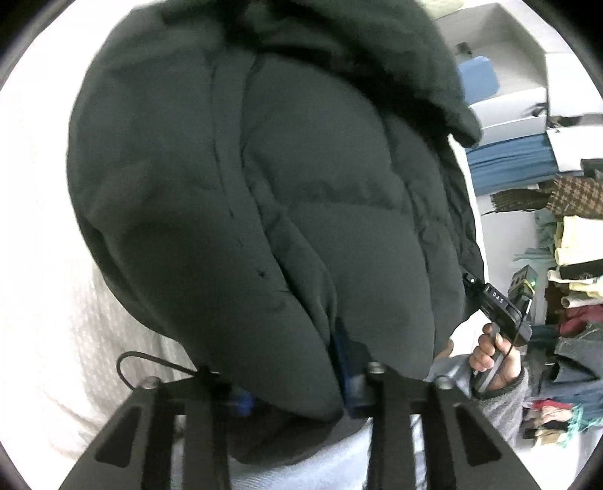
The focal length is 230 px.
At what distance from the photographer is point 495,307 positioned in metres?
0.20

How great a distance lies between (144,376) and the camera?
12.5cm

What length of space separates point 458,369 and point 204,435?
330mm

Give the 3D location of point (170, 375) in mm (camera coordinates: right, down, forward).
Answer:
(-94, 82, 136)

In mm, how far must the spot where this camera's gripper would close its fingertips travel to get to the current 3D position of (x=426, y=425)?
88

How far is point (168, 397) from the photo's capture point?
0.193ft

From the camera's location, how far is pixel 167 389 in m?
0.06

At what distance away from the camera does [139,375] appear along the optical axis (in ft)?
0.40

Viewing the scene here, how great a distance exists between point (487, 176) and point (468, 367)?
196.4 cm

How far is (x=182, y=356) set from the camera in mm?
144

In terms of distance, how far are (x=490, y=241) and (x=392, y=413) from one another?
5.910ft

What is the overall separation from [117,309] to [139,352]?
0.03 metres

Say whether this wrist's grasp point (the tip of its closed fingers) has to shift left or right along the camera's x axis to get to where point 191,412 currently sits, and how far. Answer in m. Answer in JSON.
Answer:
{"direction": "left", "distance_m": 0.030}

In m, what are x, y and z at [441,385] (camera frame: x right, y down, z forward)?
(0.053, 0.045, 0.066)

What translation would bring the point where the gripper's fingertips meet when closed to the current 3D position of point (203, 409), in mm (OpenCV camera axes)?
(-27, 7, -78)

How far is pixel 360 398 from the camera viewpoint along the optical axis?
6.8 centimetres

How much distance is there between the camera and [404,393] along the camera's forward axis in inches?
2.46

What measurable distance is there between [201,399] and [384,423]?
54 mm

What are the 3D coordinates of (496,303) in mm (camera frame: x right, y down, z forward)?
(238, 48, 205)

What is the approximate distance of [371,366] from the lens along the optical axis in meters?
0.08

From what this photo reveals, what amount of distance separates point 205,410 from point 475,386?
346 mm
